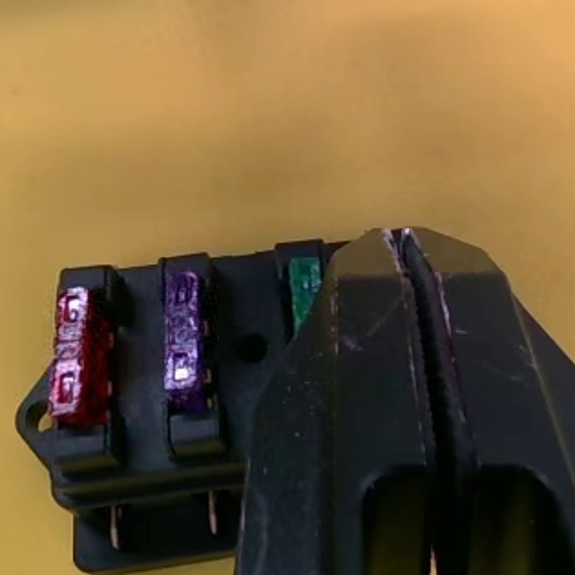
Which side of the greyish-purple fuse at (x=183, y=285) would I tap, right or left as seen in the image, to move it farther from the red fuse at (x=83, y=386)?
[a] left [b] right
Answer:
[a]
Scanning the picture left to right like English text, which would you reach first, the greyish-purple fuse at (x=183, y=285) or the green fuse at (x=305, y=267)?
[a] the green fuse [b] the greyish-purple fuse
Answer:
[b]
Suppose the lens faces north horizontally: is the red fuse at (x=83, y=386) more to the west or east of the image centre?
[a] west [b] east
Answer:
[a]
